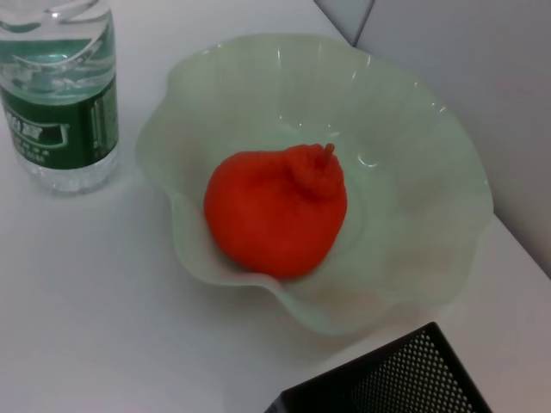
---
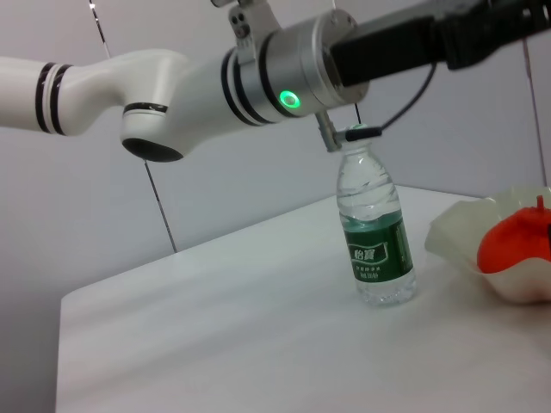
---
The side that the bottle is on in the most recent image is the right.
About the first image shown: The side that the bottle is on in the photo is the left.
